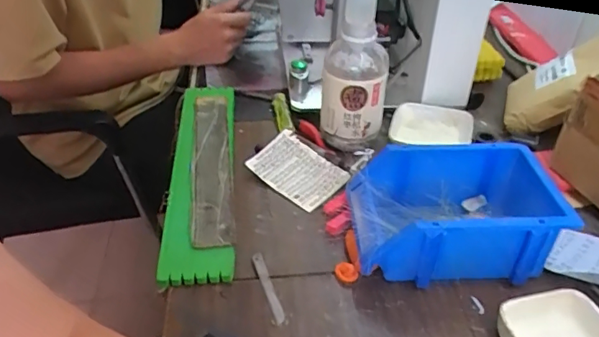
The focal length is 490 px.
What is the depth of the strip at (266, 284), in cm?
44.9
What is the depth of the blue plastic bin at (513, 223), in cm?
47.9
